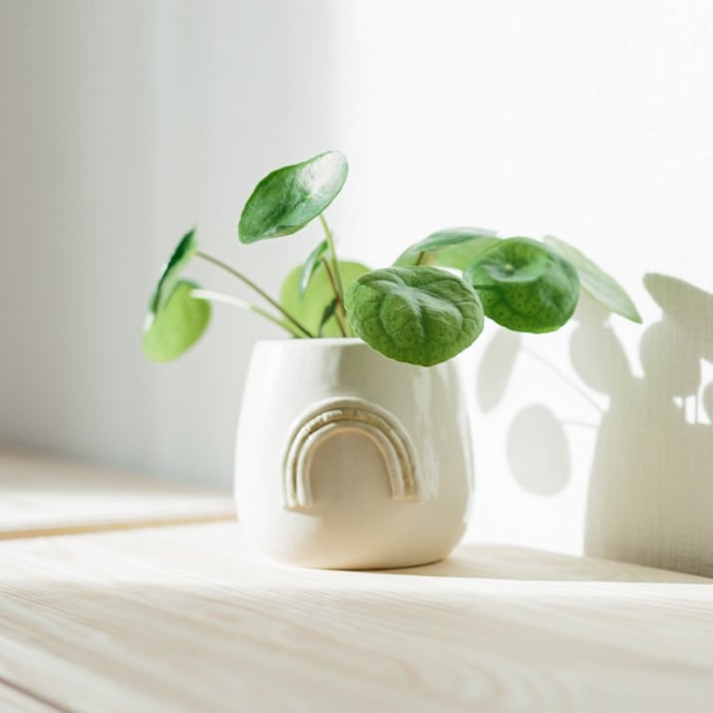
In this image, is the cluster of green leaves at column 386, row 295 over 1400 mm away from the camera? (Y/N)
N
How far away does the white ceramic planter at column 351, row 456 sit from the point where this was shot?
roughly 718 mm
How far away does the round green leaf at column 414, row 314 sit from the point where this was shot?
roughly 639 mm
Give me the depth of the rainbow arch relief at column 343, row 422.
roughly 717 mm
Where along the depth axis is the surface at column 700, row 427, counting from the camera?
roughly 738 mm
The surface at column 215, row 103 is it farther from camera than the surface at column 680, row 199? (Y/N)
Y
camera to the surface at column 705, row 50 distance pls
roughly 731 mm
